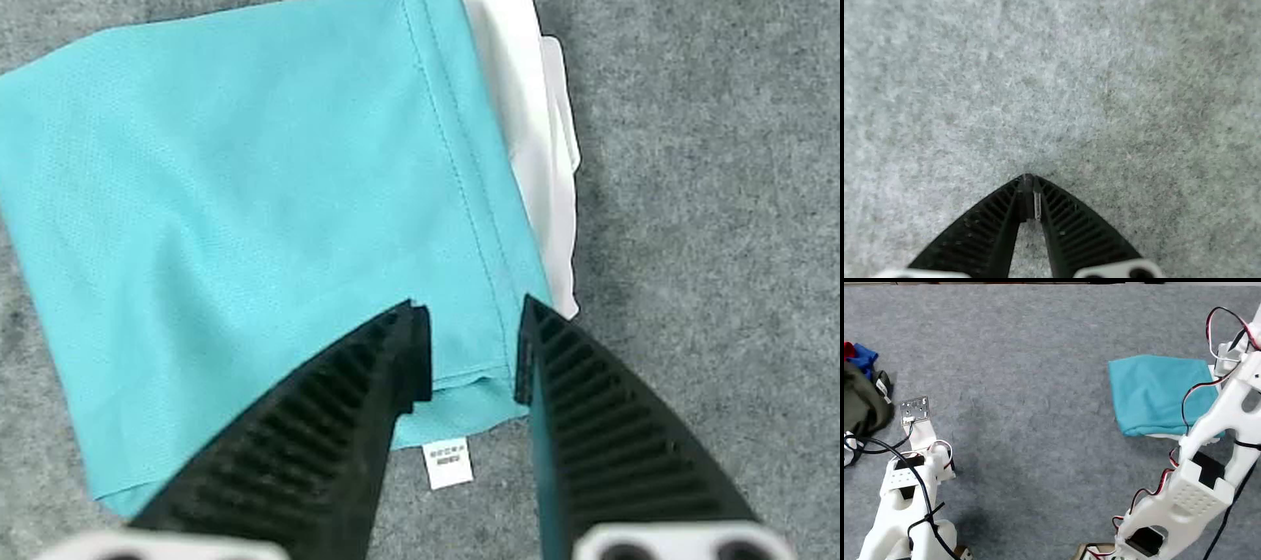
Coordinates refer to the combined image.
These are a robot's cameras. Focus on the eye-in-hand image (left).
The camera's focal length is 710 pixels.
Question: Do you know how wide the small white label @ column 448, row 459 is, in inches?
Answer: 0.5

Question: What's the depth of the small white label @ column 448, row 459 in this frame, in inches?
Answer: 8.7

